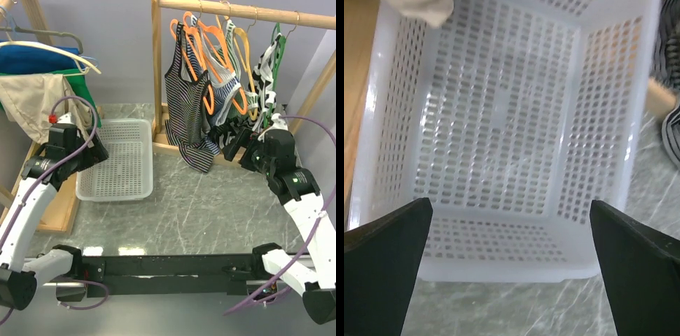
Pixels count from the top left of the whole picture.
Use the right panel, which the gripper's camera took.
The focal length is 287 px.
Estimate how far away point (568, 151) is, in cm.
39.4
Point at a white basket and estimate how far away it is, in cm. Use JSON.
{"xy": [501, 125], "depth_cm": 36.7}
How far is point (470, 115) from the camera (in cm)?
35.3
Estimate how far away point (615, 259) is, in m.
0.109
